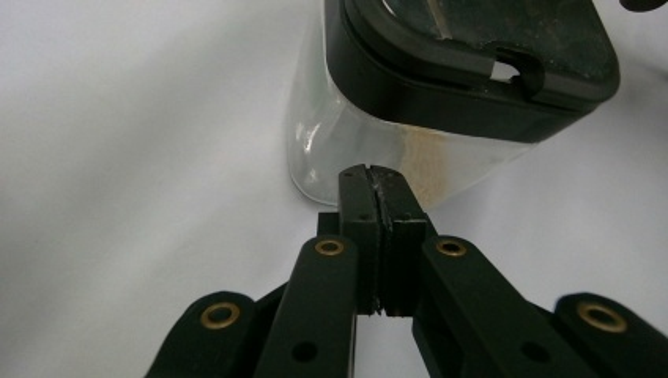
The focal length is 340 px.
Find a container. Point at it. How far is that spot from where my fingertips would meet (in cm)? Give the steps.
Where the fingertips would meet: pixel (364, 195), depth ≈ 11.2 cm
Container: pixel (441, 82), depth ≈ 7.9 cm
Ahead = object depth - fingertip depth = 7.9 - 11.2 = -3.3 cm
Right of the fingertips ≈ 1.5 cm
Down from the fingertips ≈ -2.7 cm
Straight-line distance = sqrt(ahead^2 + right^2 + down^2) = sqrt((-3.3)^2 + 1.5^2 + (-2.7)^2) = 4.5 cm
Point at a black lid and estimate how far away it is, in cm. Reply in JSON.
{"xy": [416, 49], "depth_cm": 7.3}
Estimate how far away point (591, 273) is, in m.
0.174
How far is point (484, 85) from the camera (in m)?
0.080
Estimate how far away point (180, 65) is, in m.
0.152
